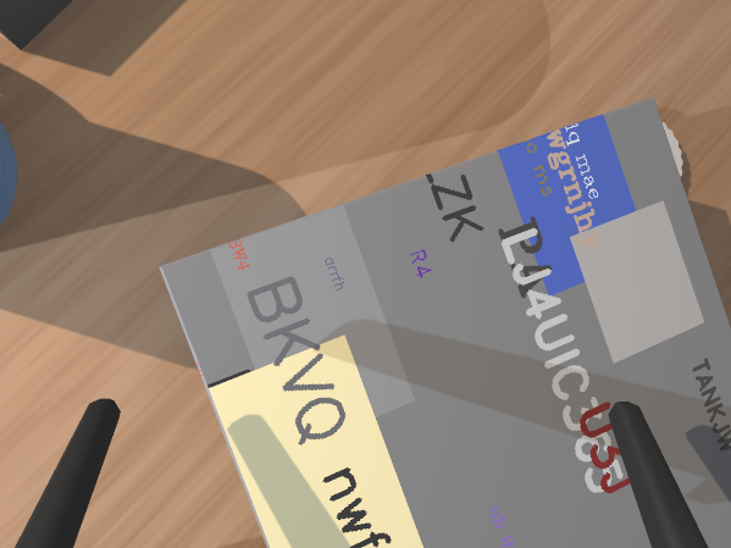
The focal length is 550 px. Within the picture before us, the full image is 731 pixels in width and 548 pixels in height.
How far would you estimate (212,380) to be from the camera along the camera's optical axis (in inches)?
5.75

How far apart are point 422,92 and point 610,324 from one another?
0.131 meters

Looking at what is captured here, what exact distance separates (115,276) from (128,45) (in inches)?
3.62

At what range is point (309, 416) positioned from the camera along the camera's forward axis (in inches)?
5.92

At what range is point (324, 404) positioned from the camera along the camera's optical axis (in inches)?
5.95

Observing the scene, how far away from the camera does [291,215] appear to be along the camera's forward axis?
0.753 ft

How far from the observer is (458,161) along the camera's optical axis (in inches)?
9.59

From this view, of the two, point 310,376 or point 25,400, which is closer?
point 310,376

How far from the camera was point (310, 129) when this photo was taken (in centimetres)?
23.2

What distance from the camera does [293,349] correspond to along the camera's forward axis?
150 mm

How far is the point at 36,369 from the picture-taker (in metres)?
0.210

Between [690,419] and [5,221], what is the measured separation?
0.251 m

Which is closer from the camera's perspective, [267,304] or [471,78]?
[267,304]

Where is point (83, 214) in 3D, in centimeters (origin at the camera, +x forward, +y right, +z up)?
(21.5, -11.0, 2.3)

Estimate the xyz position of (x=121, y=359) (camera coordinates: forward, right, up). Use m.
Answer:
(0.216, -0.096, -0.033)

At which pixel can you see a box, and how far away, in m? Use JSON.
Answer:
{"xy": [481, 364], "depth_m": 0.160}

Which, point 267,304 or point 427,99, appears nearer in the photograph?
point 267,304

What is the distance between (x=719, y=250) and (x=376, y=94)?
0.184 m
